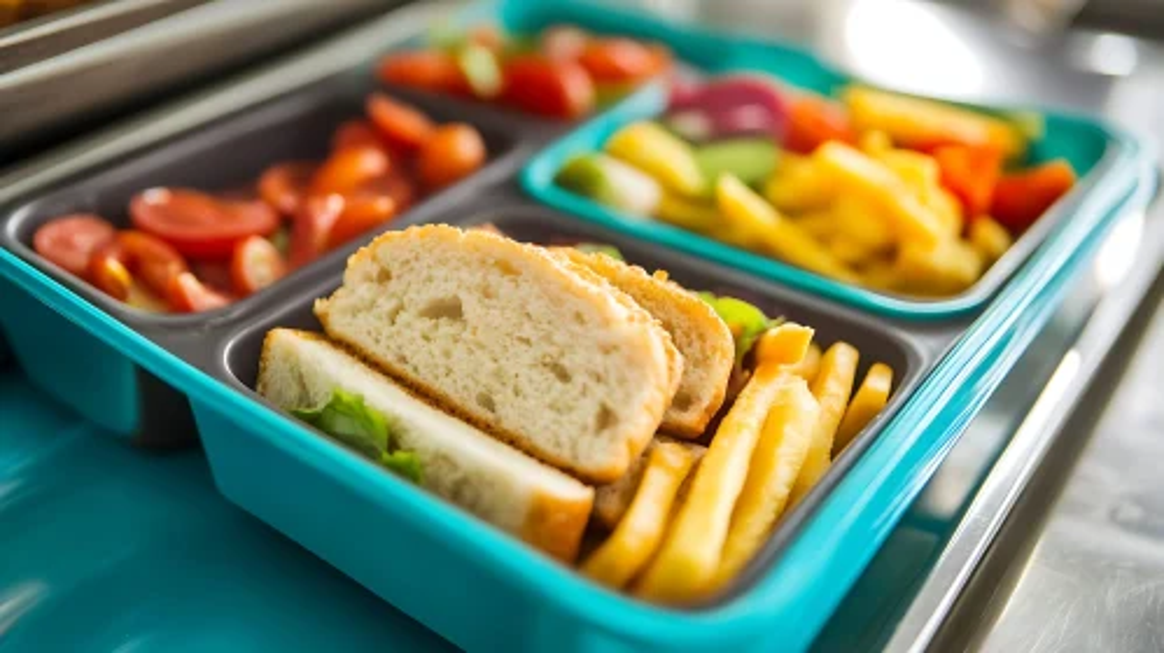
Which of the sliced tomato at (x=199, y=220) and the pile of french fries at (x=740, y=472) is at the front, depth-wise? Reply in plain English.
Looking at the sliced tomato at (x=199, y=220) and the pile of french fries at (x=740, y=472), the camera sits closer to the pile of french fries.
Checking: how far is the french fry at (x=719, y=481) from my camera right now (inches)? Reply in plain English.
The distance from the camera to the french fry at (x=719, y=481) is 14.9 in.
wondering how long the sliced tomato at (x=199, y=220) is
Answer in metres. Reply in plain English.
End to end, the sliced tomato at (x=199, y=220) spans about 0.049 m.
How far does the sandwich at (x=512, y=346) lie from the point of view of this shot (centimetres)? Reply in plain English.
Relative to the camera, the sandwich at (x=512, y=346) sits at a depth of 41.1 cm.
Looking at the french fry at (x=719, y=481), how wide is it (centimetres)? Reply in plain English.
Edge to edge, the french fry at (x=719, y=481) spans 1.1 cm.
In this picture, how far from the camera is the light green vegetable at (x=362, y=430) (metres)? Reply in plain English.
The light green vegetable at (x=362, y=430) appears at a camera distance of 0.400 m.
